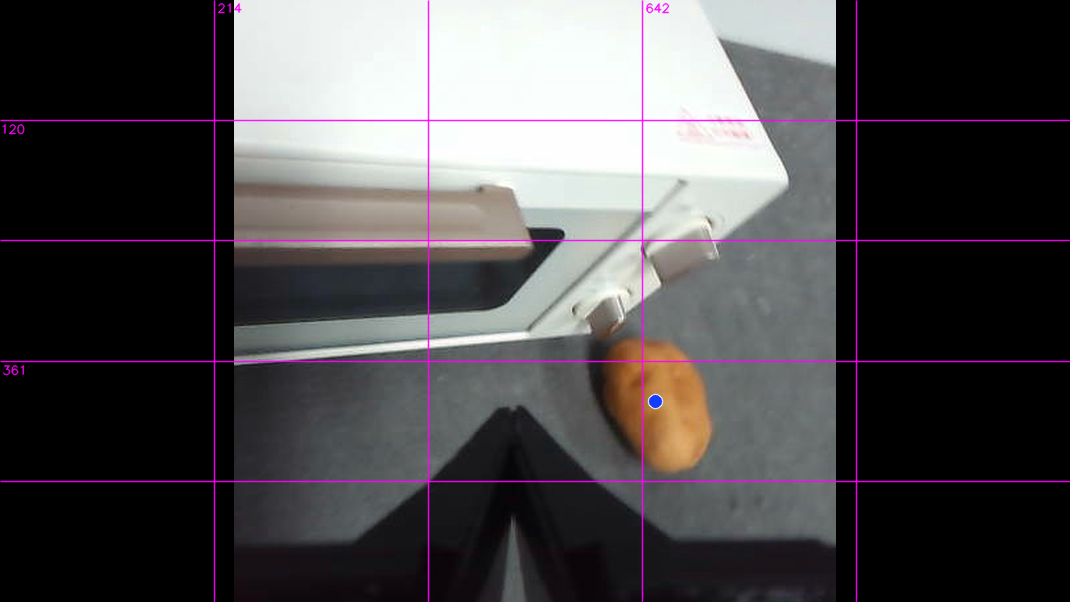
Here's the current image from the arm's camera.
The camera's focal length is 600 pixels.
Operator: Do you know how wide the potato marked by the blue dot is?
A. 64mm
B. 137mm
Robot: A
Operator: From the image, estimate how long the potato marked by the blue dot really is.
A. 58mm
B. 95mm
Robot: B
